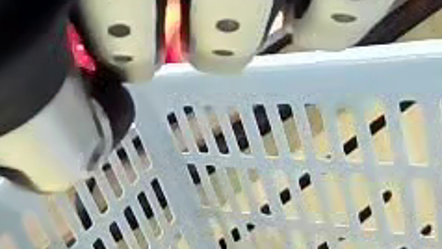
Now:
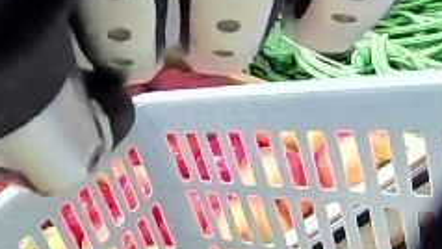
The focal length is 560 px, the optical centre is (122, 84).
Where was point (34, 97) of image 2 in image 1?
on the gripper
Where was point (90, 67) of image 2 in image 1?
on the gripper
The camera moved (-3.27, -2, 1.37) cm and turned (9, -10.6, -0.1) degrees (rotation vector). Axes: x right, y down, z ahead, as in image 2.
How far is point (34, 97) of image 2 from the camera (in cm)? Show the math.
In image 1: it moves with the camera, so can't triangulate
Depth ≈ 8.2 cm
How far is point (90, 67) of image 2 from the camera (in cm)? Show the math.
In image 1: it moves with the camera, so can't triangulate
Depth ≈ 11.0 cm
